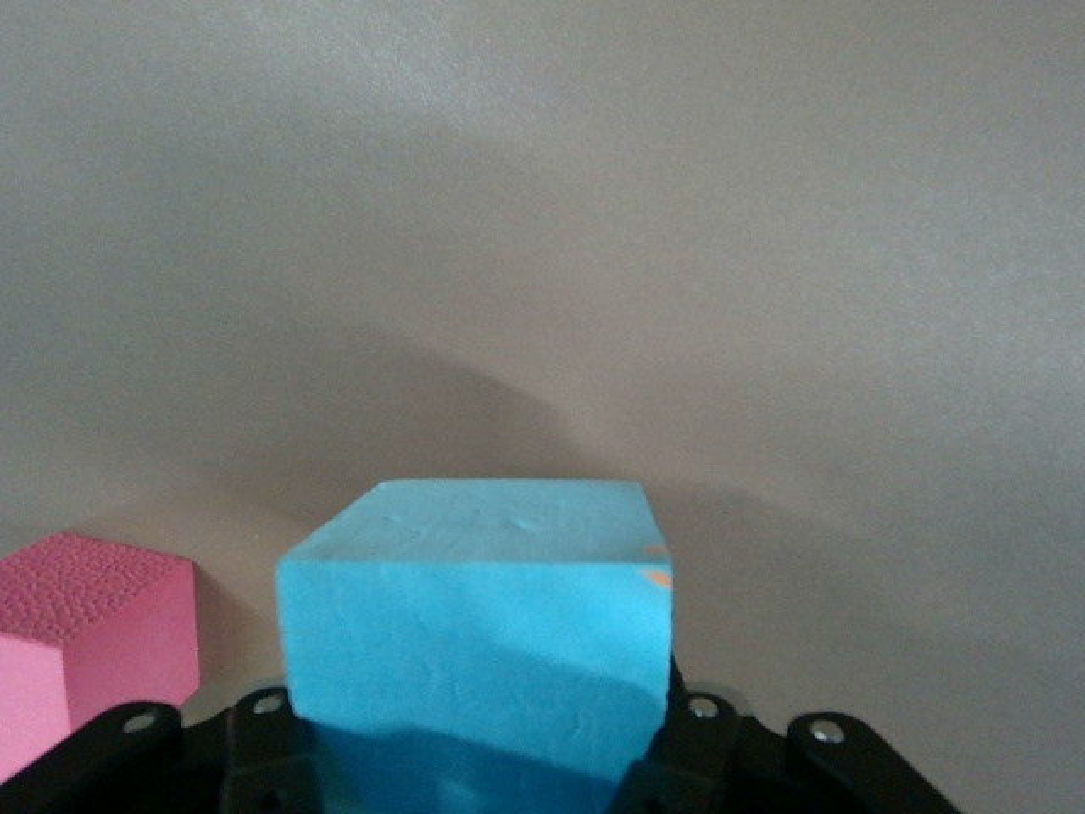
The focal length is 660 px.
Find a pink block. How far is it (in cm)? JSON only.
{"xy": [95, 611], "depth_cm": 21.8}
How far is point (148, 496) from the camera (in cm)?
24.6
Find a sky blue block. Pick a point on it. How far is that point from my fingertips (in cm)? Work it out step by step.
Where the fingertips would meet: at (506, 662), depth ~ 16.4 cm
Sky blue block: at (477, 626), depth ~ 9.4 cm
Ahead = object depth - fingertip depth = 9.4 - 16.4 = -7.0 cm
Right of the fingertips ~ 0.0 cm
Down from the fingertips ~ -3.2 cm
Distance = sqrt(ahead**2 + right**2 + down**2) = sqrt((-7.0)**2 + 0.0**2 + (-3.2)**2) = 7.7 cm
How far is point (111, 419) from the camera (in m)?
0.240
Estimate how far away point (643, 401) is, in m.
0.203
